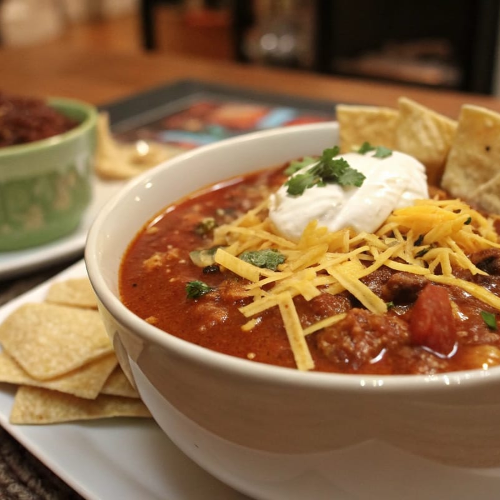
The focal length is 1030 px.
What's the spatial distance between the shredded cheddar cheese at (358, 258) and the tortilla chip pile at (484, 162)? About 7.6 centimeters
